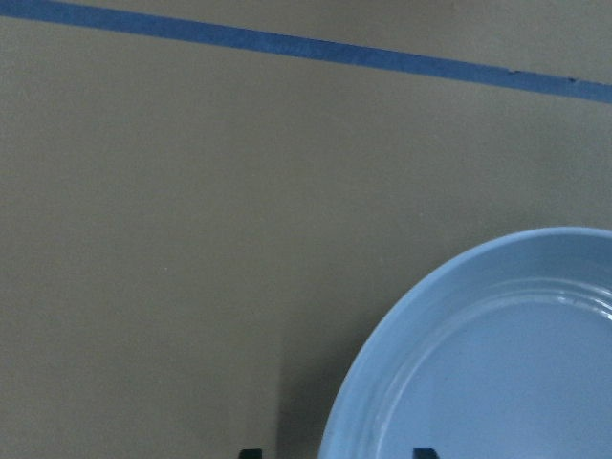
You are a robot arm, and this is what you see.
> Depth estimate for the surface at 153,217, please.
Looks like 0.175 metres.
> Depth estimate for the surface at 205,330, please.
Looks like 0.170 metres.
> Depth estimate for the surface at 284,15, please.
Looks like 0.196 metres.
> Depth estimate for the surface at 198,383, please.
Looks like 0.167 metres.
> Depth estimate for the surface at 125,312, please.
Looks like 0.168 metres.
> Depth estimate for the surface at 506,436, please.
Looks like 0.174 metres.
